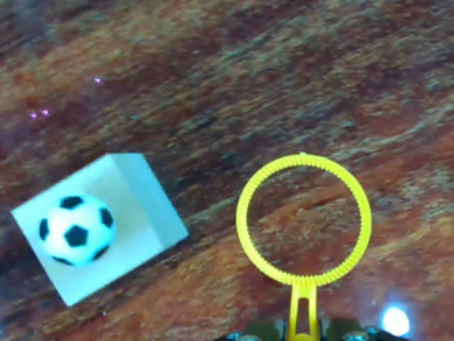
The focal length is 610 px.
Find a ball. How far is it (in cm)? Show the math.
Location: (78, 225)
Edges: (51, 257), (104, 204)
Size in pixels = √((104 − 51)² + (257 − 204)²) = 75 px
Physical size ≈ 3.4 cm
Depth = focal length × physical size ÷ size in pixels = 610 × 3.4 ÷ 75 = 27.7 cm
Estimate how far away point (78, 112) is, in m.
0.39
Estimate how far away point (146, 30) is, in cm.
38.3
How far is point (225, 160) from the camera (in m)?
0.39
